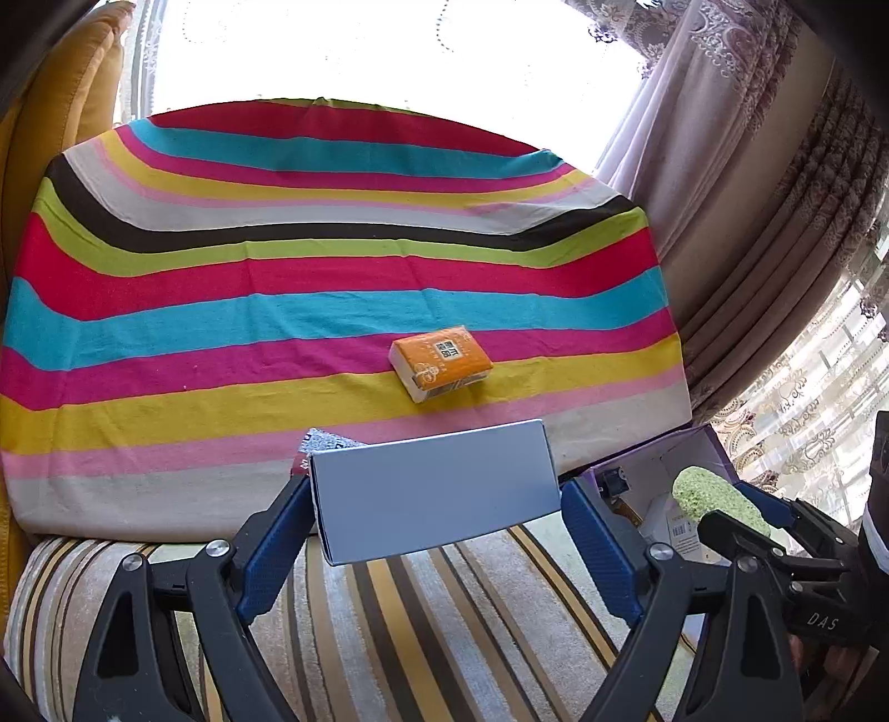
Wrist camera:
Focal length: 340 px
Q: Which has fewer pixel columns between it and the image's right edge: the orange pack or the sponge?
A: the sponge
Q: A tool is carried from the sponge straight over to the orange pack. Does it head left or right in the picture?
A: left
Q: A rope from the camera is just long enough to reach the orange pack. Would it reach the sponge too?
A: yes
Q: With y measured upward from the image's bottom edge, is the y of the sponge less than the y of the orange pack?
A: yes
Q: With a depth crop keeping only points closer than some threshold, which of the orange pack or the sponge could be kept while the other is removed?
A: the sponge
